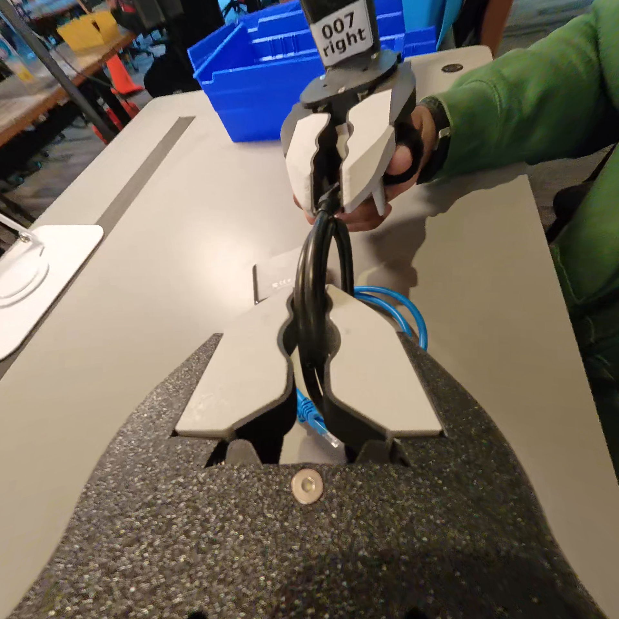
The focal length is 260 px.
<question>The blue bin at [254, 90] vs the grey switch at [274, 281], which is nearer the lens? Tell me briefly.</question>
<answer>The grey switch is closer.</answer>
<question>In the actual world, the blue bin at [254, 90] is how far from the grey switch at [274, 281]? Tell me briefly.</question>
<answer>322 mm</answer>
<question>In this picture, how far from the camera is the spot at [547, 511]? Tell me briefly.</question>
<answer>About 163 mm.</answer>
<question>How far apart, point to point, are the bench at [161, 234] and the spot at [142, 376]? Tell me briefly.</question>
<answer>~215 mm</answer>
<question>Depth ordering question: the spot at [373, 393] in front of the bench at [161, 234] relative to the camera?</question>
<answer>Yes.</answer>
